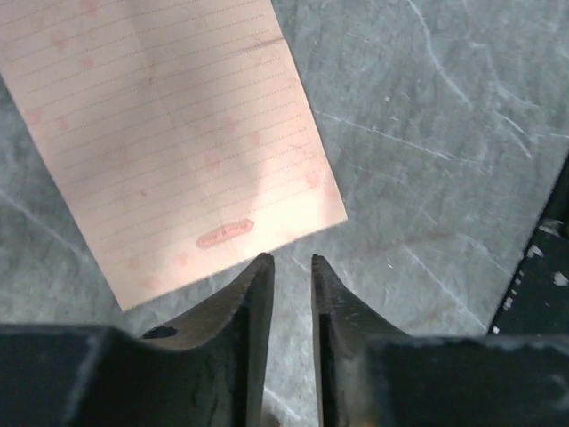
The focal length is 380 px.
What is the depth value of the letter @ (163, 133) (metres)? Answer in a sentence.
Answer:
The camera sees the letter @ (163, 133) at a depth of 0.210 m.
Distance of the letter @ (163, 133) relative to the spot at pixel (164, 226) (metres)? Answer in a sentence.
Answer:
The Euclidean distance from the spot at pixel (164, 226) to the letter @ (163, 133) measures 0.051 m.
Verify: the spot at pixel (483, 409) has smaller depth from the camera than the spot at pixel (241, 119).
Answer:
yes
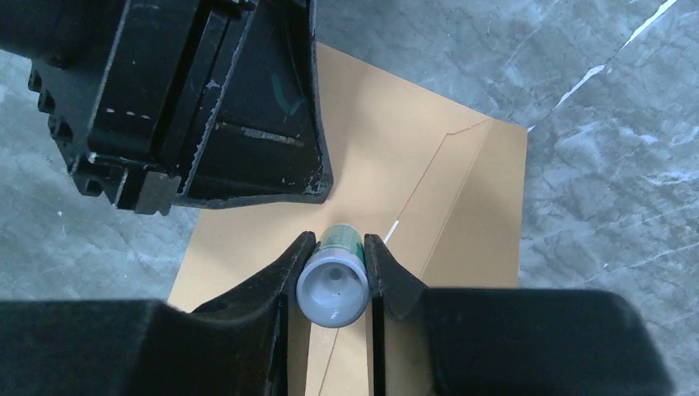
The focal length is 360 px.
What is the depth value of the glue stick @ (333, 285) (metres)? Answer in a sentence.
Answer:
The camera sees the glue stick @ (333, 285) at a depth of 0.114 m.
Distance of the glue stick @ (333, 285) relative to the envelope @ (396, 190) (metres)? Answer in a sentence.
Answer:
The Euclidean distance from the envelope @ (396, 190) to the glue stick @ (333, 285) measures 0.069 m.
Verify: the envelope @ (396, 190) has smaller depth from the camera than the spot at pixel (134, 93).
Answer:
no
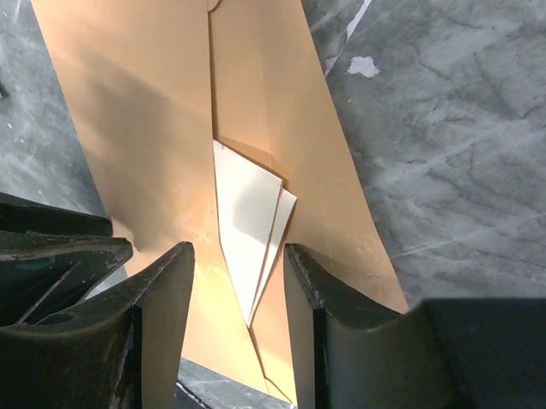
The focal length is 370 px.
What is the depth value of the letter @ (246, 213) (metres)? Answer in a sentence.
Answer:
The camera sees the letter @ (246, 213) at a depth of 0.159 m.
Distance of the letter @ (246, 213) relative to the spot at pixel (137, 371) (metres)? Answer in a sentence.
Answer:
The Euclidean distance from the spot at pixel (137, 371) to the letter @ (246, 213) measures 0.090 m.
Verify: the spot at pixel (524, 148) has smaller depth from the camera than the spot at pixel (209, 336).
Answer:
yes
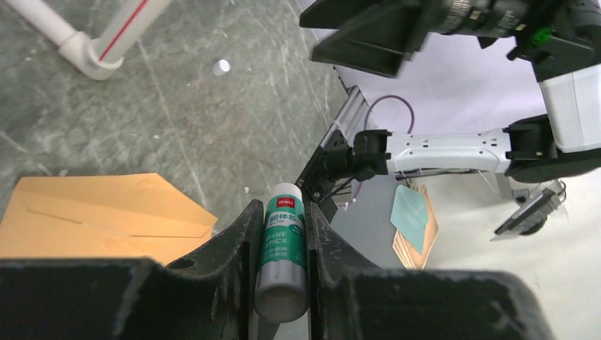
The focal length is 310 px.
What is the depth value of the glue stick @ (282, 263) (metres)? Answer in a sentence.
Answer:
The camera sees the glue stick @ (282, 263) at a depth of 0.078 m.
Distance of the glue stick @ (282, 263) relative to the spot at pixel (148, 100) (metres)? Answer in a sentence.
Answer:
The Euclidean distance from the spot at pixel (148, 100) to the glue stick @ (282, 263) measures 0.395 m.
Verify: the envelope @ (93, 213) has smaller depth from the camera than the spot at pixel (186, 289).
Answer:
no
